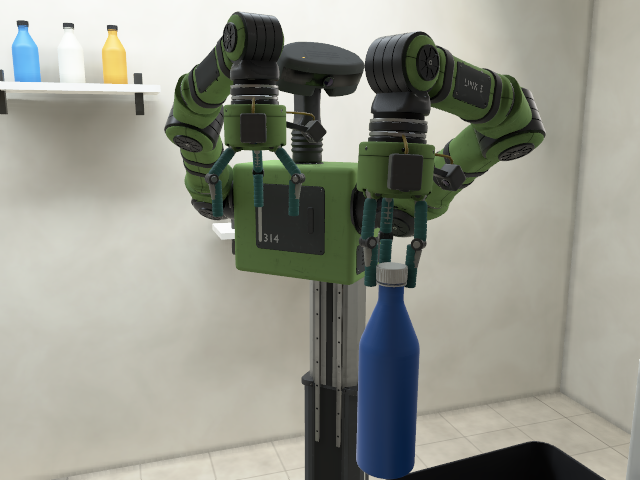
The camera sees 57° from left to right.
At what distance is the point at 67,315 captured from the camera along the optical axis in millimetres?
2386

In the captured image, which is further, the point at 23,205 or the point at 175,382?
the point at 175,382

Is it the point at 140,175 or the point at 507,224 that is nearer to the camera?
the point at 140,175

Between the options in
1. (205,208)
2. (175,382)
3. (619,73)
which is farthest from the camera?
(619,73)

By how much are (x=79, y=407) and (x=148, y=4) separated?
1.674 metres

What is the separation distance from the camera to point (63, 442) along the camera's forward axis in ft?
8.124

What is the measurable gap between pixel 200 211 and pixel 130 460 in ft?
5.827

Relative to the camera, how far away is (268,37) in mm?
738

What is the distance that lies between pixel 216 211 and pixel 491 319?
2.566m

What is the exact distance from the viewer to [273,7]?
2420 millimetres

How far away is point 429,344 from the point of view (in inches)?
117.09

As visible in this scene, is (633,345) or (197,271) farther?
(633,345)

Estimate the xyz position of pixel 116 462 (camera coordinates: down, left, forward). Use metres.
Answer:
(0.978, 0.895, 2.566)

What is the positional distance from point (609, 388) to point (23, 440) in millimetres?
2755

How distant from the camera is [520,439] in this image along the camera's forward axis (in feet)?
9.228

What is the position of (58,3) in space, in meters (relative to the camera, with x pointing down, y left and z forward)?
(-0.879, 0.972, 2.170)

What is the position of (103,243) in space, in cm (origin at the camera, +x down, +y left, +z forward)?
(1.4, 88.2, 237.9)

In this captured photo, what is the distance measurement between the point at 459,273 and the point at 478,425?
77.1 cm

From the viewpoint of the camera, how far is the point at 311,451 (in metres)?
1.456

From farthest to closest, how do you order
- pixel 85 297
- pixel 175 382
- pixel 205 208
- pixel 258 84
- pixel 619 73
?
pixel 619 73, pixel 175 382, pixel 85 297, pixel 205 208, pixel 258 84

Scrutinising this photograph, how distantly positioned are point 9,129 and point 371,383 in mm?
2062

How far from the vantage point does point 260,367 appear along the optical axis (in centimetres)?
270.1

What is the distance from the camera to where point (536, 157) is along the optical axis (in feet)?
9.746
